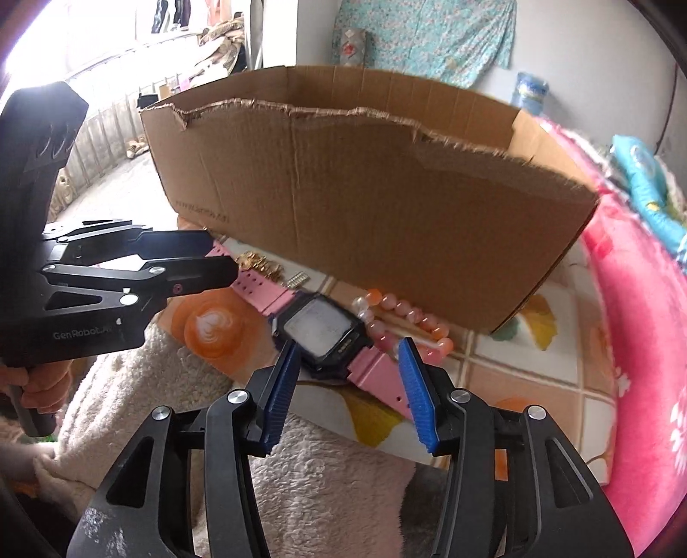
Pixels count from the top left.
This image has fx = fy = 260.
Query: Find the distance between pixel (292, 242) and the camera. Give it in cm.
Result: Roughly 19.1cm
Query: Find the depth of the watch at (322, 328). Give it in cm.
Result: Roughly 15.6cm
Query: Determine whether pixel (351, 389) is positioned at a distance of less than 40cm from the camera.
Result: Yes
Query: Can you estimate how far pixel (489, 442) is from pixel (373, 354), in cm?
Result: Roughly 10.2cm
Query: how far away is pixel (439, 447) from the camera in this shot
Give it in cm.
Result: Roughly 6.3cm
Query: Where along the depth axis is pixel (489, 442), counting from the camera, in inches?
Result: Roughly 2.1in
